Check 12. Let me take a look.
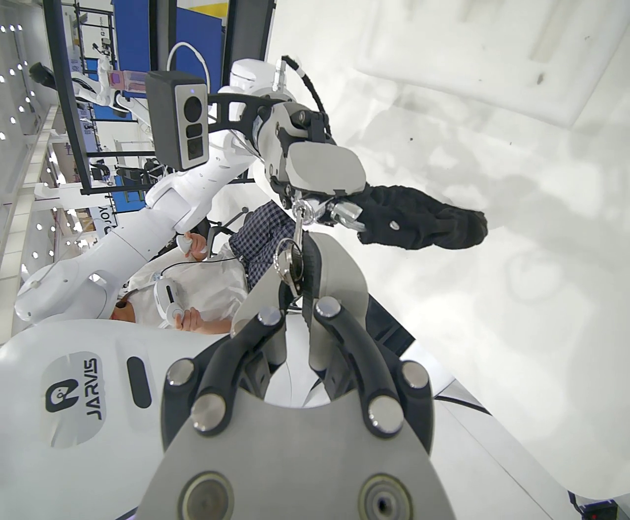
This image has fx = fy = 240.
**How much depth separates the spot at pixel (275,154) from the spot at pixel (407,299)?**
Around 22.6 cm.

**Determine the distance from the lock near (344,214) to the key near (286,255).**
Around 6.9 cm.

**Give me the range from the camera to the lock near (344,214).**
Around 16.2 cm.

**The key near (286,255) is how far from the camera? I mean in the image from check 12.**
Around 11.0 cm.

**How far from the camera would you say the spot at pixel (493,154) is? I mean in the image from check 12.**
Around 28.7 cm.

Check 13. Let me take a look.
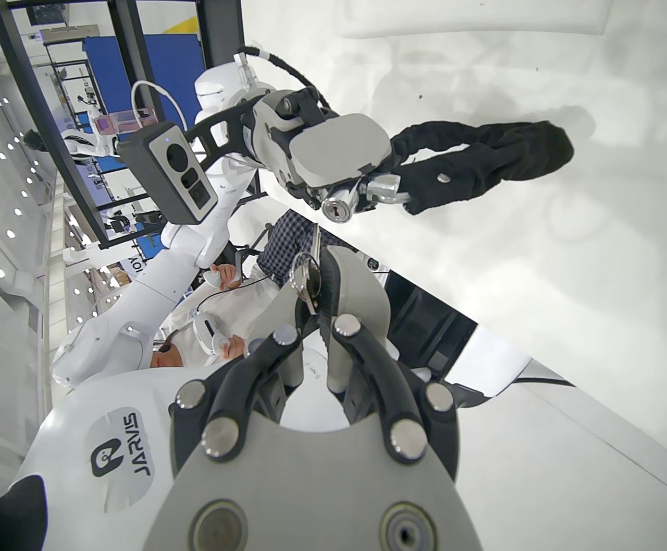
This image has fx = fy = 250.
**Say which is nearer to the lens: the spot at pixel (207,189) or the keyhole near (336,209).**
The keyhole near (336,209).

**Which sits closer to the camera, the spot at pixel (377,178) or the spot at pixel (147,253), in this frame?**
The spot at pixel (377,178).

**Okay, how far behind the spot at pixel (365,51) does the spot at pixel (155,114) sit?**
Around 50.3 cm.

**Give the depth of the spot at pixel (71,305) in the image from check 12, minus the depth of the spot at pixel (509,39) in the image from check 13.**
14.5 cm.

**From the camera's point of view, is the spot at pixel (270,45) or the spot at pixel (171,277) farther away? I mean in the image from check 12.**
The spot at pixel (171,277).

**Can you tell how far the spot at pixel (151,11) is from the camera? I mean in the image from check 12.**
Around 86.5 cm.

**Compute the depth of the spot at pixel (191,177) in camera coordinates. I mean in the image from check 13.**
Around 18.0 cm.

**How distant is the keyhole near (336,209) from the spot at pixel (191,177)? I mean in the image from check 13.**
Around 11.6 cm.

